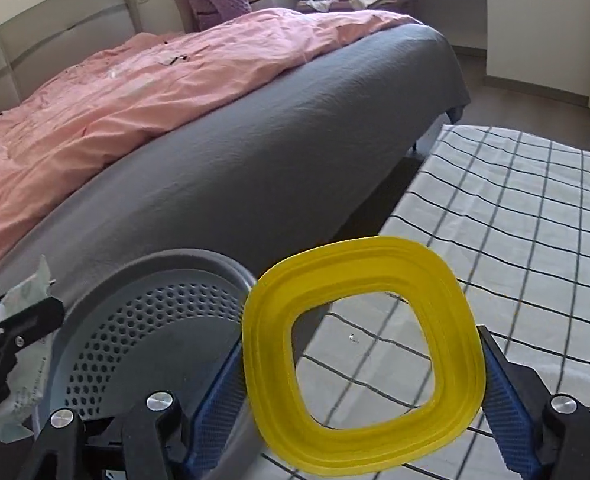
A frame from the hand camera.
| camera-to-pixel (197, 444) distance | 7cm |
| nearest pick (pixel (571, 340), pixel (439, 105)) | Pixel (571, 340) |
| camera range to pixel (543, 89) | 139cm |
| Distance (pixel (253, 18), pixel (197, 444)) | 140cm |
